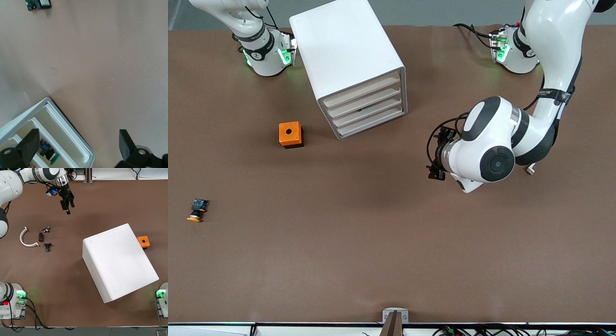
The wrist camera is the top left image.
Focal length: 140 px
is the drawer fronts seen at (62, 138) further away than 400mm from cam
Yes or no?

yes

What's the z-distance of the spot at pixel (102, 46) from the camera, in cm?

roughly 31.2cm

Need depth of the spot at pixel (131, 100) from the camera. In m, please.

roughly 0.340m

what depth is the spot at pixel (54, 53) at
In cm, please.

roughly 37.7cm

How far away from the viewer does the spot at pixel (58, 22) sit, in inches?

roughly 13.1in

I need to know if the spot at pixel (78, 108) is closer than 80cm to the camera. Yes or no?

yes

